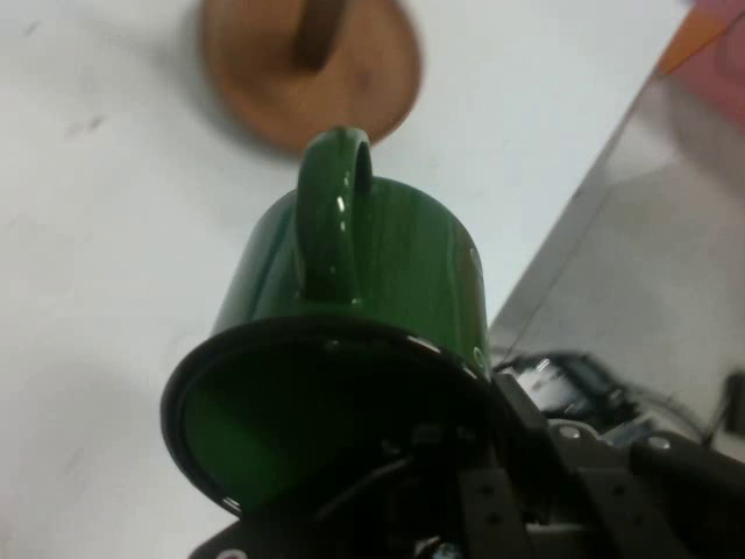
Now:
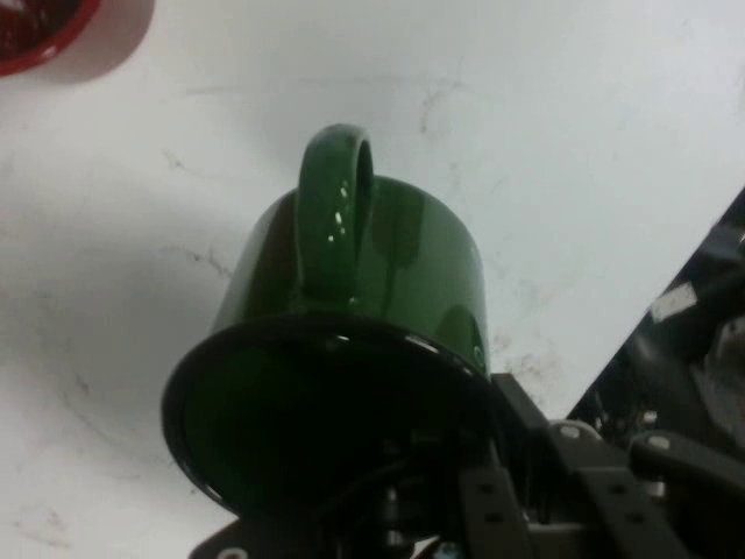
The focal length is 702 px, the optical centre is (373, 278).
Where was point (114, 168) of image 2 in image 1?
out of view
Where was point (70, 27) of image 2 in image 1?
out of view
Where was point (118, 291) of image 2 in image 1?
out of view
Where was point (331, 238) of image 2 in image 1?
moved
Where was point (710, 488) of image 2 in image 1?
on the gripper
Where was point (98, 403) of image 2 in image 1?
out of view
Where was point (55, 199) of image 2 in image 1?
out of view
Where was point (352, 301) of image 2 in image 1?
moved
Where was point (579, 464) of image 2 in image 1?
on the gripper
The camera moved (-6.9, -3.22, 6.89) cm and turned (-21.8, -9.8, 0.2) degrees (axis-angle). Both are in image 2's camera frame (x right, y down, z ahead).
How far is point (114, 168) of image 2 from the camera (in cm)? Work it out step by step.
Same point in image 1: out of view, so can't triangulate
Depth by eye ~ 34.3 cm
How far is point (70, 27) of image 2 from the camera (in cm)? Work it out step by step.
Same point in image 1: out of view, so can't triangulate
Depth by eye ~ 27.3 cm
